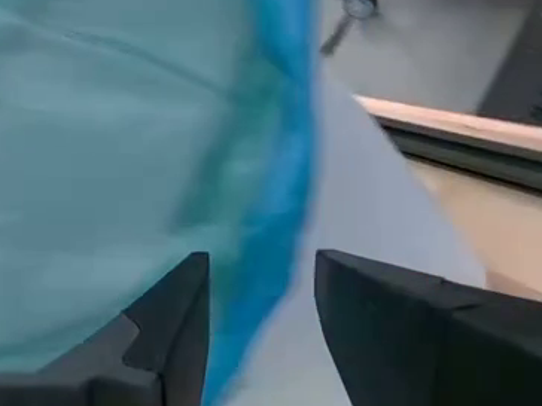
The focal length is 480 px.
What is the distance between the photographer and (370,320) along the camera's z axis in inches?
3.20

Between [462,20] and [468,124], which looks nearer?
[468,124]

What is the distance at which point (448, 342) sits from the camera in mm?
66

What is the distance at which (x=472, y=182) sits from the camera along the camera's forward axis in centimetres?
33.8

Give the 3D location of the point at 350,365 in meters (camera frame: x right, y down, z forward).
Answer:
(0.014, 0.029, 0.090)

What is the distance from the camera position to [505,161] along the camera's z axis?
322 mm

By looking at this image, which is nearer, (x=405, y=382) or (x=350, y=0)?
(x=405, y=382)

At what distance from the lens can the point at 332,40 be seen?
1.95 m

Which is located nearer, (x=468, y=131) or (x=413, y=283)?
(x=413, y=283)

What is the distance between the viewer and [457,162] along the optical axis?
0.34 meters

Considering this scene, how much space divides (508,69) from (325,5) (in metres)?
1.60

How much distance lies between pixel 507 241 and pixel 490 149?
6.3 centimetres

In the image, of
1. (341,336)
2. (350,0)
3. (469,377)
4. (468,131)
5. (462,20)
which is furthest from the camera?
(350,0)

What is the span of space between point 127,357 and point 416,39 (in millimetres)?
1755

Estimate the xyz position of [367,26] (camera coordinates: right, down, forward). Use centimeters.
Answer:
(35.8, -67.3, 185.0)

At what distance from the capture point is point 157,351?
0.06 m

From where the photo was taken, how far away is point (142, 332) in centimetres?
6.7

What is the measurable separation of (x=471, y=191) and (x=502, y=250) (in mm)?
48

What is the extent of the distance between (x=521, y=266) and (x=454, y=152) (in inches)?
3.56

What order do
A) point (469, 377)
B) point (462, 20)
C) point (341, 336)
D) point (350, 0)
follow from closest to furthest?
1. point (469, 377)
2. point (341, 336)
3. point (462, 20)
4. point (350, 0)

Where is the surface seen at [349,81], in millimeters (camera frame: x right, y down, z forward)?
(280, -448, 1788)

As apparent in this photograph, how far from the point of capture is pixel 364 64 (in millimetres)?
1767
